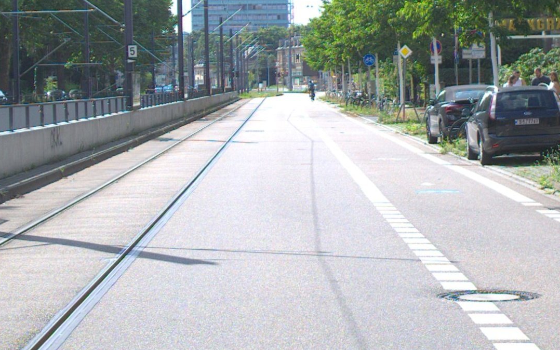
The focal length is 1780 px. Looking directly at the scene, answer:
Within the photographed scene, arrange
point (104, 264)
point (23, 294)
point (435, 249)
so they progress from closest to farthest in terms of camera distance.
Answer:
1. point (23, 294)
2. point (104, 264)
3. point (435, 249)

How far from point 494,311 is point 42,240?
705 centimetres

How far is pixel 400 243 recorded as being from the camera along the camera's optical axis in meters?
17.8

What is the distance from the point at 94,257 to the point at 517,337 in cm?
618

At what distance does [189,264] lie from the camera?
616 inches

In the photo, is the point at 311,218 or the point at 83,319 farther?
the point at 311,218

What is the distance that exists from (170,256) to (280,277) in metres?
2.00

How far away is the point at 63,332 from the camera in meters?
11.4

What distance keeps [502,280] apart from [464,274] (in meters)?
0.51

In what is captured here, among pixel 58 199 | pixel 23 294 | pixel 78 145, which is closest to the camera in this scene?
pixel 23 294

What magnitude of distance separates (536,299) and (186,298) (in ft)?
8.48

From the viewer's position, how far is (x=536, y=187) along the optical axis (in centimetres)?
2668

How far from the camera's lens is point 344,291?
44.4 feet

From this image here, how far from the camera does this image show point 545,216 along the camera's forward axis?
21456 mm

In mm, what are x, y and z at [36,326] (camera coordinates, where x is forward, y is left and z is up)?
(11544, 1571, -974)

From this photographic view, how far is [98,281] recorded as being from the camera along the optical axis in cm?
1424

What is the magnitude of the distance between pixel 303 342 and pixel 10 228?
949 cm

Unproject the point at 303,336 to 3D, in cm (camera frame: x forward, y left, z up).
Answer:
(1118, -15, -100)

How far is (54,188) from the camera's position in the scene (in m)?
27.4

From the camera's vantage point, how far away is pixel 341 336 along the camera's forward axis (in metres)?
11.1

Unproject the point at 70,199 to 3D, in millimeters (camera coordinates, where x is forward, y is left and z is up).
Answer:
(24732, 2910, -341)

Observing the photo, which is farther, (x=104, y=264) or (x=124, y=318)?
(x=104, y=264)
